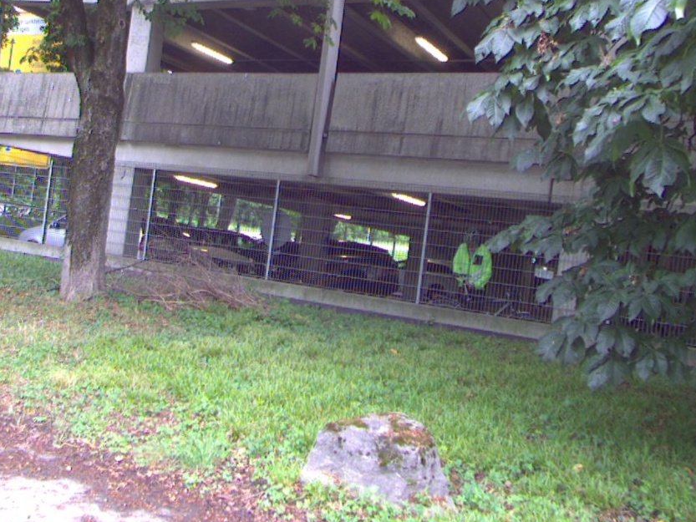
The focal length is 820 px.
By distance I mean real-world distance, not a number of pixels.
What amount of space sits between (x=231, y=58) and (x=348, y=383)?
601 inches

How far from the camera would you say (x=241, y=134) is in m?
13.2

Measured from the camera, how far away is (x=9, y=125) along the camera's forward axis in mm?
15535

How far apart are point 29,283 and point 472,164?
6.18 m

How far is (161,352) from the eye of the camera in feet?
22.3

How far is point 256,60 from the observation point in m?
19.0

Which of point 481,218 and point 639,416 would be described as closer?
point 639,416

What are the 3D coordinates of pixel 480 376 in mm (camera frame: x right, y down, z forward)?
(1130, 963, 7368)

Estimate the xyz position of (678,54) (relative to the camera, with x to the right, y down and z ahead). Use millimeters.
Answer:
(1374, -838, 3617)

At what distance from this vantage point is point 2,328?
288 inches

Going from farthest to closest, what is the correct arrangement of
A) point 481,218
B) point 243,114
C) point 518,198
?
point 481,218 > point 243,114 > point 518,198

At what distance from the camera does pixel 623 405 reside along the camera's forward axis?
22.4 ft

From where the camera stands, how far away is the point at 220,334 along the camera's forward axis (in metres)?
7.96

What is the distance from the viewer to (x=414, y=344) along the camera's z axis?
8640mm

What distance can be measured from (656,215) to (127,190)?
10.6 metres

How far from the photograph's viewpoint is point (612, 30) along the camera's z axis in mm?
3026

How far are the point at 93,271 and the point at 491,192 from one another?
5611 millimetres

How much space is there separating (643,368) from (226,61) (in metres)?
15.5

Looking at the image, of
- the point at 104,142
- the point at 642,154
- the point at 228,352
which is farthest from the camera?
the point at 104,142

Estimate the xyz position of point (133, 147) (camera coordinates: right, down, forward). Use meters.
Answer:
(-3.85, -1.95, 14.35)

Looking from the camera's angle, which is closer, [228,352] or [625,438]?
[625,438]

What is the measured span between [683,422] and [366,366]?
2406 millimetres

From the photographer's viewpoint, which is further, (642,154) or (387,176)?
(387,176)
